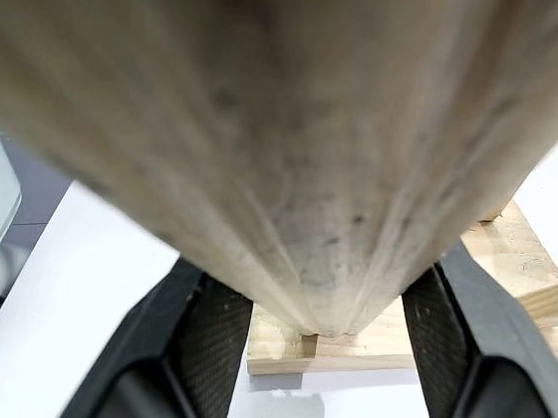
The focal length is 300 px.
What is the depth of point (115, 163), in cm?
4.0
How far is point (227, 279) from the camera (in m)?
0.067
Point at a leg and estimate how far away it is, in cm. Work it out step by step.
Position in the image: (309, 147)
Endpoints: (21, 142), (555, 142)
Span in pixels = 555 - 21 = 534 px
Real span ~ 7.2 cm
Distance from the camera = focal length * real span / span in pixels = 300 * 7.2 / 534 = 4.0 cm
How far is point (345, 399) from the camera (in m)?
0.182
